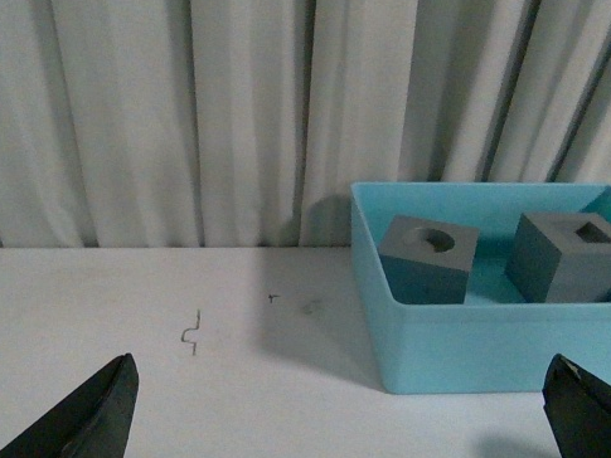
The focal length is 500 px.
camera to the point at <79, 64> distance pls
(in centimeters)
49.6 cm
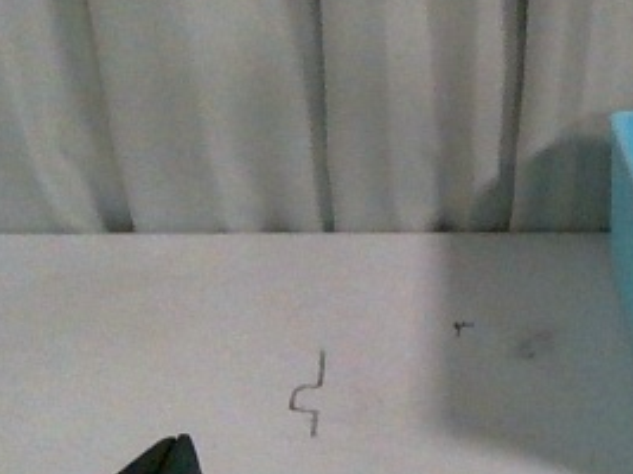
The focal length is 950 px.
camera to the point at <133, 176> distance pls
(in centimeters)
62.7 cm
